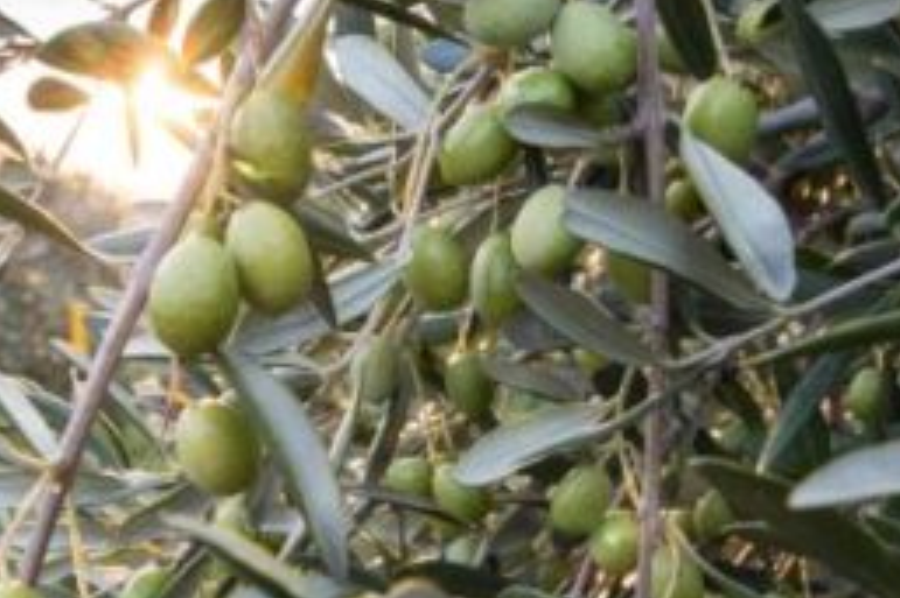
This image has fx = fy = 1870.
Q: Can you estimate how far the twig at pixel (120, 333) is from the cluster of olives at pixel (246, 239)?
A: 3.3 cm
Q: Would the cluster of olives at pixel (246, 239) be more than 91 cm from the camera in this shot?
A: no
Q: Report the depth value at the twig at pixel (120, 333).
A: 36.7 cm
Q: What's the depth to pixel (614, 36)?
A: 42.4 cm
